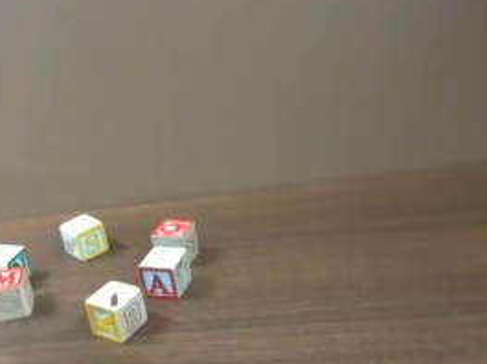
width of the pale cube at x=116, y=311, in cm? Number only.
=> 4.6
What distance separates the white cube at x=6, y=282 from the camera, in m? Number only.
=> 0.468
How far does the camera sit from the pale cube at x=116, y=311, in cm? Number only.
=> 41.3
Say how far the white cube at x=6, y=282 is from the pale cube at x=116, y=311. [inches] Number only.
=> 4.3
